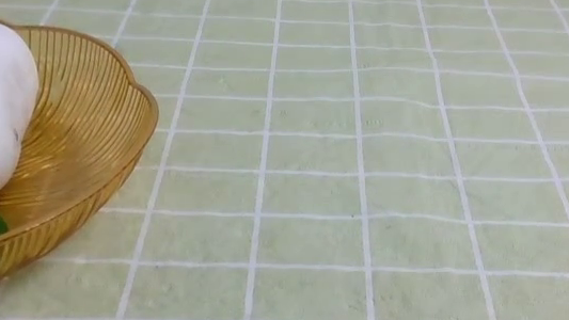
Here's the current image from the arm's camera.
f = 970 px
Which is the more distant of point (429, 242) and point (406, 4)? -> point (406, 4)
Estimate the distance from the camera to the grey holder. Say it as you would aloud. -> not in the image
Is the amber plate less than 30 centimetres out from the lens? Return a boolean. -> false
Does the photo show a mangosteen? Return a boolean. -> false
